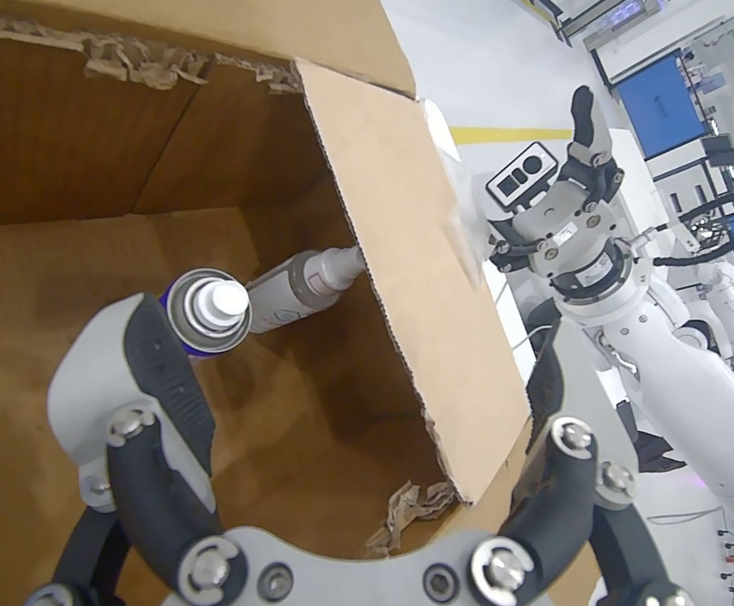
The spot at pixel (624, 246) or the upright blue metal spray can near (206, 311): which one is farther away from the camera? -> The spot at pixel (624, 246).
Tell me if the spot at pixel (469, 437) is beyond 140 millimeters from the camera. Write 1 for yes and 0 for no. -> 1
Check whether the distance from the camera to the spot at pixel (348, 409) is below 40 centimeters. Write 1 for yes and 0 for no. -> 1
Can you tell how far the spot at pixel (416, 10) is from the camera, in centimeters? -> About 213.2 centimeters.
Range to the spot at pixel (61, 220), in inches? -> About 9.3 inches.
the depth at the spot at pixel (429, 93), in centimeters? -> About 198.0 centimeters.
